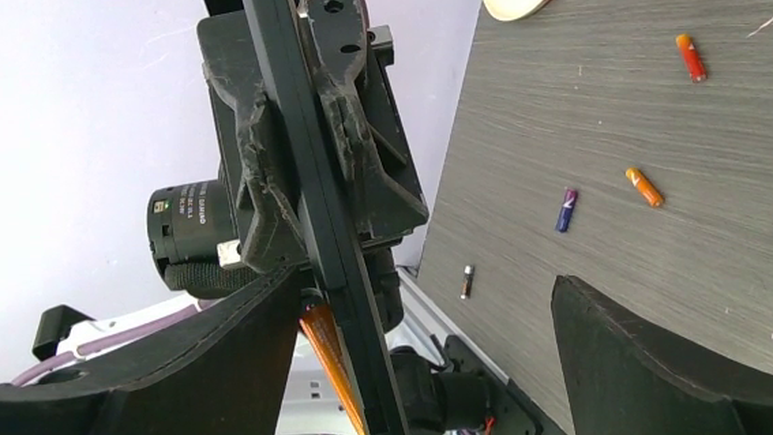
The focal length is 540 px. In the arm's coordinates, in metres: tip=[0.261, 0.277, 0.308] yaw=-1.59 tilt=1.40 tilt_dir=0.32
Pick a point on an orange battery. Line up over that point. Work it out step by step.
Orange battery: pixel (653, 197)
Going straight down, the gripper lands at: (425, 277)
Offset right in the picture ≈ -0.144 m, ignoring height (the point only appears right of the landing spot because of the viewpoint)
Offset up in the picture ≈ 0.117 m
Picture right, in the arm's axes = (cos(yaw), sin(yaw)) = (cos(-1.59), sin(-1.59)) = (-0.019, -1.000)
Picture up, in the arm's axes = (-sin(yaw), cos(yaw)) = (1.000, -0.019)
Move = offset right × picture right + offset up × picture up = -0.144 × (-0.019, -1.000) + 0.117 × (1.000, -0.019) = (0.120, 0.142) m
New position = tip + move = (0.261, 0.277) + (0.120, 0.142) = (0.381, 0.419) m
Distance to move = √(0.120² + 0.142²) = 0.186 m
Lined up to begin with (within 0.02 m)? 0.186 ≥ 0.02, so no
